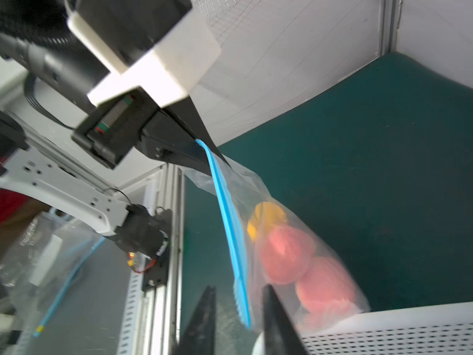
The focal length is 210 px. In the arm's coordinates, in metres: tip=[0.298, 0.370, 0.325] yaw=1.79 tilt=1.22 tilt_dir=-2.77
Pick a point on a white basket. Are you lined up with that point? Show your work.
White basket: pixel (471, 334)
Spot straight below the gripper: (234, 298)
Offset right in the image ≈ 0.171 m
Offset up in the image ≈ 0.008 m, after correcting for the viewing angle (in raw pixels, the point is below the landing spot)
Image right, in the arm's axes = (cos(yaw), sin(yaw)) = (cos(1.79), sin(1.79)) = (-0.217, 0.976)
Image up, in the arm's axes = (-sin(yaw), cos(yaw)) = (-0.976, -0.217)
Move = offset right * image right + offset up * image up = 0.171 * (-0.217, 0.976) + 0.008 * (-0.976, -0.217) = (-0.045, 0.165) m
Target = tip + move = (0.298, 0.370) + (-0.045, 0.165) = (0.253, 0.535) m
Length of the move = sqrt((-0.045)^2 + 0.165^2) = 0.171 m
Lined up (within 0.02 m)? 0.171 >= 0.02, so no
